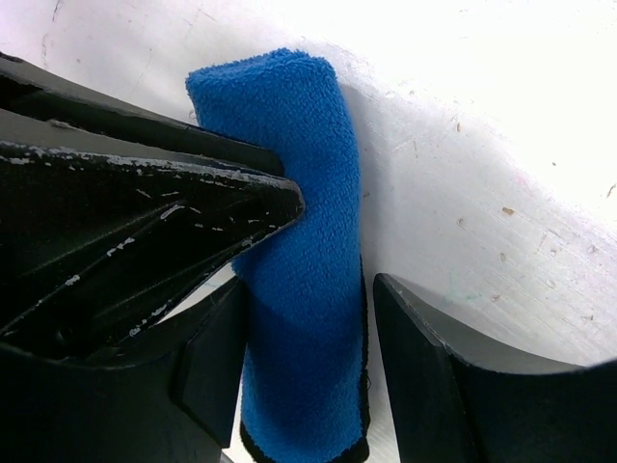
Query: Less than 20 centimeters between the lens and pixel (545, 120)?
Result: Yes.
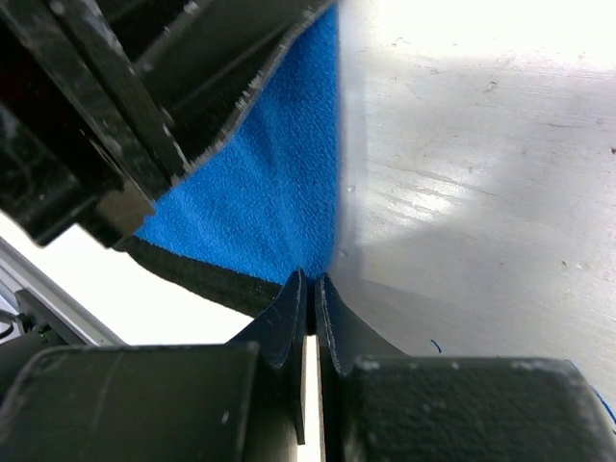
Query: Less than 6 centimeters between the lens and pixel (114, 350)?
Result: Yes.
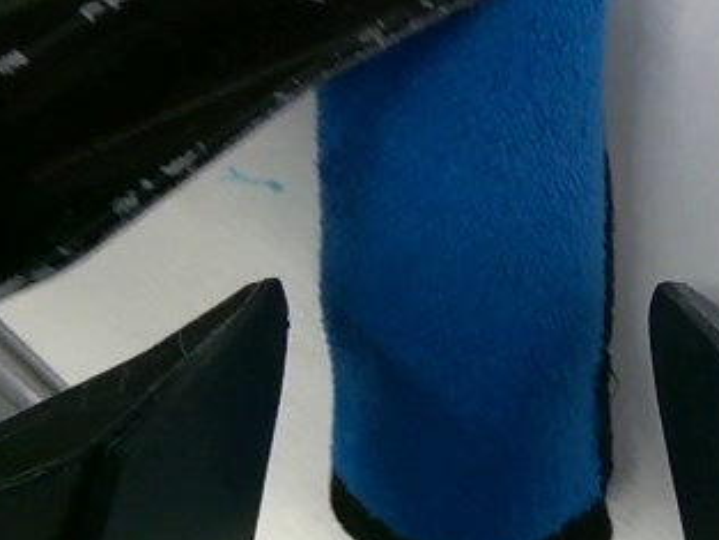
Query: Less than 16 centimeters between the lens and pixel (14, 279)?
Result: Yes.
